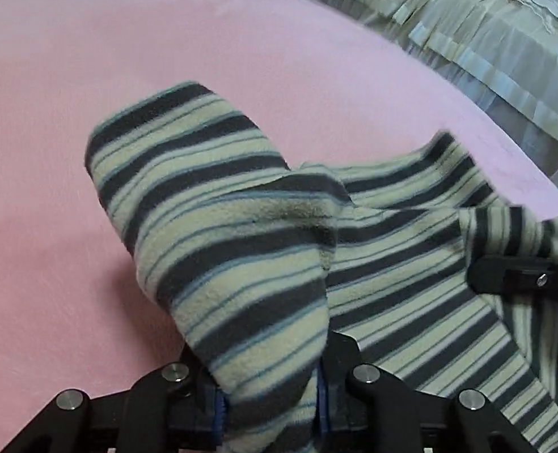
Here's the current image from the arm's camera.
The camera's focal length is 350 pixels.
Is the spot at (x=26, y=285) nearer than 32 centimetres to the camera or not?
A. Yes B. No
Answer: A. Yes
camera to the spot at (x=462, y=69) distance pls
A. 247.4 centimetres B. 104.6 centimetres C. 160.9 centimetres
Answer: B. 104.6 centimetres
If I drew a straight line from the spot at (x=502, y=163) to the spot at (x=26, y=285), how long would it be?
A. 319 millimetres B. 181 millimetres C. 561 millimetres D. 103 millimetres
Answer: C. 561 millimetres
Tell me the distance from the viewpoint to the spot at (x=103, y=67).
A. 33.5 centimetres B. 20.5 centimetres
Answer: A. 33.5 centimetres
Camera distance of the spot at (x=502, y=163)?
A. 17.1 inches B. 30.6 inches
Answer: A. 17.1 inches
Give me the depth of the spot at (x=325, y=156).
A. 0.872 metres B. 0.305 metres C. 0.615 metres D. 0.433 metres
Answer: B. 0.305 metres
